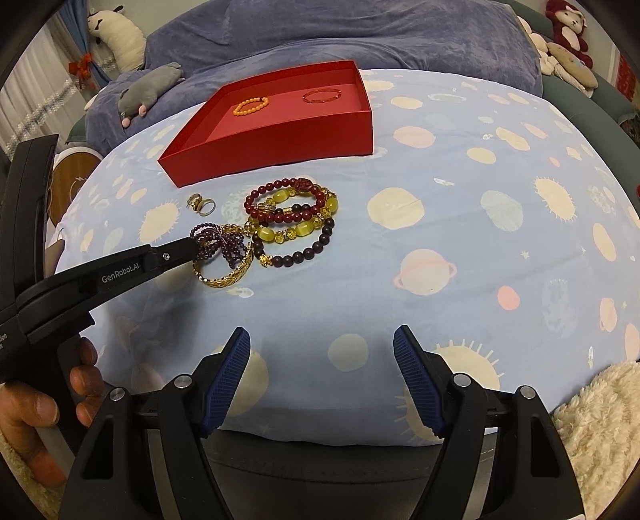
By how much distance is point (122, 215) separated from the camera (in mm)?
270

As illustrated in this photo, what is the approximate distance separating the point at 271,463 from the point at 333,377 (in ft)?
0.232

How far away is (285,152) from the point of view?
0.225 m

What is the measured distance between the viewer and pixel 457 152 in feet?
0.701

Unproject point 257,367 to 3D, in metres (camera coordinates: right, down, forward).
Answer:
(-0.041, 0.063, 0.147)

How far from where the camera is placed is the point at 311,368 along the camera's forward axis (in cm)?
14.2

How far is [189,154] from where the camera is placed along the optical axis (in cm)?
21.9

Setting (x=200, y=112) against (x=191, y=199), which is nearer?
(x=191, y=199)

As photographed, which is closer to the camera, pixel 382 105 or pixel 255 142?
pixel 255 142

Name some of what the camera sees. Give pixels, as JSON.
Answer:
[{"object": "fluffy white rug", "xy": [599, 423]}]

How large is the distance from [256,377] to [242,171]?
209mm

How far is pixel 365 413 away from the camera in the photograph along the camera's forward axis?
12.3 cm

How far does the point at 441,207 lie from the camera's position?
0.598ft

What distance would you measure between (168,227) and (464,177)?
1.004 ft

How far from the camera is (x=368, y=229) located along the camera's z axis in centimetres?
18.4

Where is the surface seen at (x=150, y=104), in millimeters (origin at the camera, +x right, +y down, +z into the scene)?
(-804, -779, 761)

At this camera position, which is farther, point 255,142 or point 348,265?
point 255,142

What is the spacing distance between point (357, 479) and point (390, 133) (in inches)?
12.39
